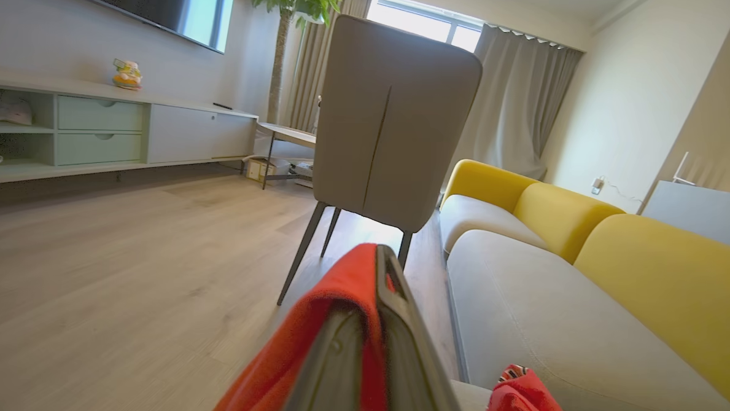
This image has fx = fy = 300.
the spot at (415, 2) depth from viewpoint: 326.4 cm
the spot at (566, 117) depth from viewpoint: 295.2 cm
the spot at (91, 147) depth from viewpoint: 133.1 cm
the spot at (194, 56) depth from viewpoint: 214.3 cm
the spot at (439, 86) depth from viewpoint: 72.9 cm
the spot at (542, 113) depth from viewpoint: 314.5 cm
